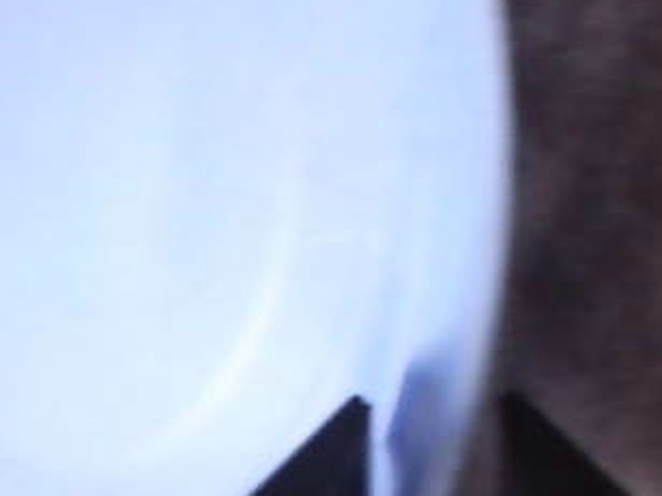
Input: Check: the spot at 246,172 nearer than 6.8 centimeters to camera? Answer yes or no.
Output: no
Input: Where along the depth axis is the plate at 112,112, counting from the camera?
Output: 15.2 centimeters
Input: what is distance of the spot at 271,391 to the camera
Output: 14.0 centimeters
Input: What's the distance from my viewpoint to the spot at 263,316?
Output: 14.0 centimeters
Input: From the viewpoint of this shot, is the spot at 579,56 under 7.9 centimeters away? Answer yes or no.
Output: no
